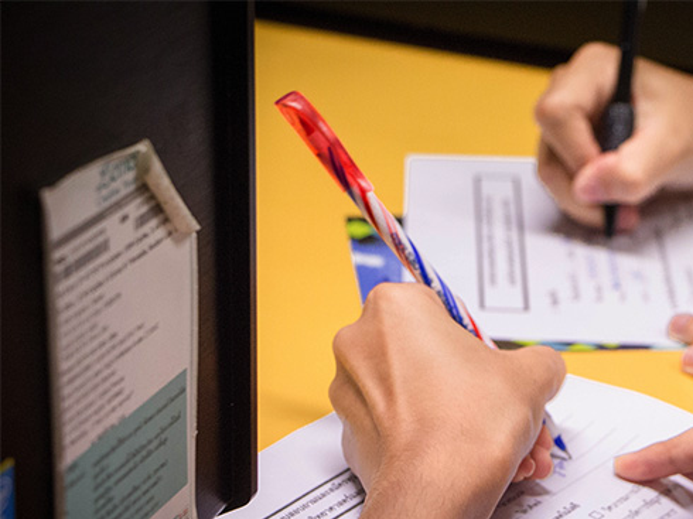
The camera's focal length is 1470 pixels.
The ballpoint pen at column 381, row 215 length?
14.9 cm.
